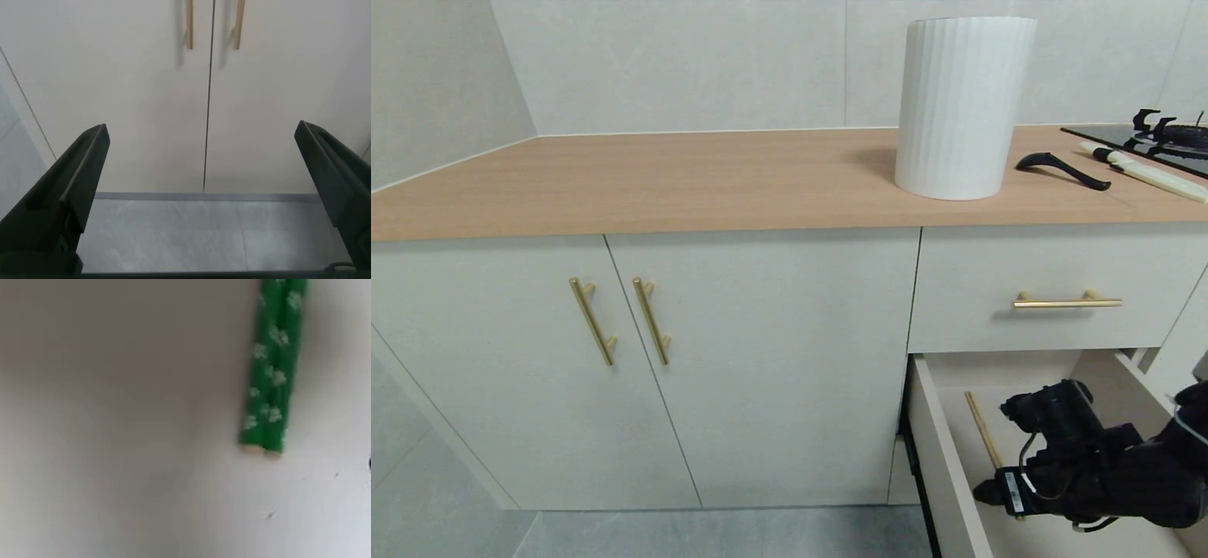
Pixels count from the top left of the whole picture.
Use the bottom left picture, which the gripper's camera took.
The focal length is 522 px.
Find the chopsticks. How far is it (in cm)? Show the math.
Pixel: (279, 364)
Opposite edges: (256, 308), (303, 315)
Apparent span = √((303 − 256)² + (315 − 308)²) = 48 px
Physical span ≈ 1.6 cm
Depth = focal length × physical span / apparent span = 522 × 1.6 / 48 = 17.4 cm
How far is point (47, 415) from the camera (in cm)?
18.9
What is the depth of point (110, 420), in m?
0.191
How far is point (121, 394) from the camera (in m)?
0.189
